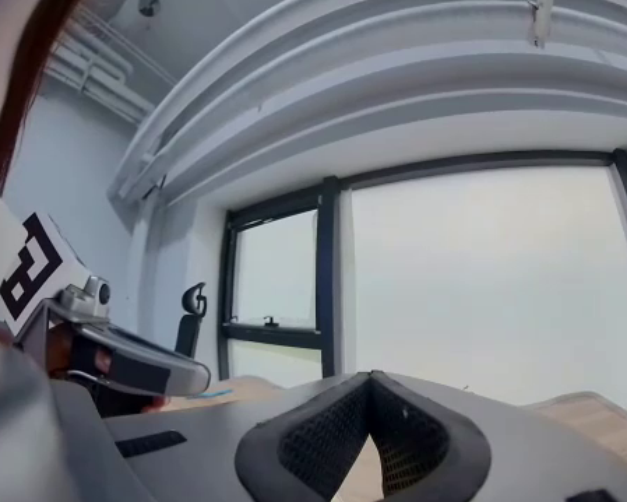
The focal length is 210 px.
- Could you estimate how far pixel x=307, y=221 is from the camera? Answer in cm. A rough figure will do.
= 128
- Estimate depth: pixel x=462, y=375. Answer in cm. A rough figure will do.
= 67
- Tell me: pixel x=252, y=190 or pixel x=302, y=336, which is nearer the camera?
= pixel x=302, y=336
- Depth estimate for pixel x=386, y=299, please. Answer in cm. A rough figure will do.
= 96
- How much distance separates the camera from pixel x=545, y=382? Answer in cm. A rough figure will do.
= 44
